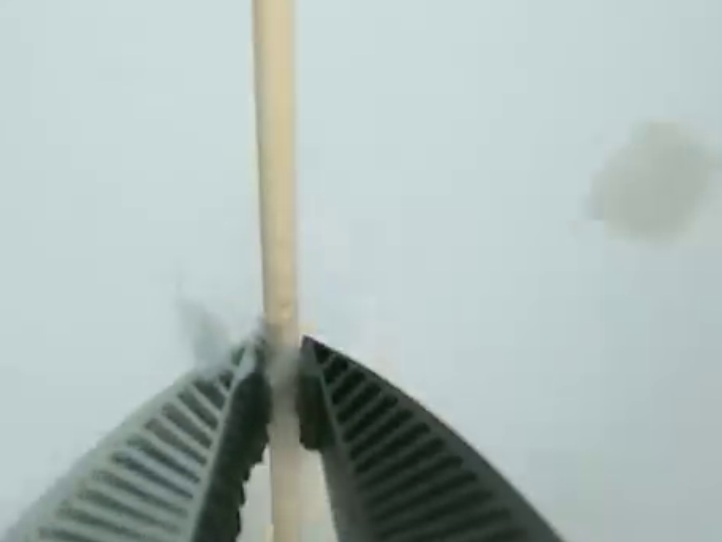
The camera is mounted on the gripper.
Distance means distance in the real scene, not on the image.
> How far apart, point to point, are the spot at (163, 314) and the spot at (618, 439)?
0.301 metres.
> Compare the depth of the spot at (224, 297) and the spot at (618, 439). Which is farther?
The spot at (618, 439).
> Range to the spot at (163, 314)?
0.406 metres.
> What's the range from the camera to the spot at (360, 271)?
0.412 metres.
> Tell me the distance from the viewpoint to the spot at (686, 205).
0.422 metres.
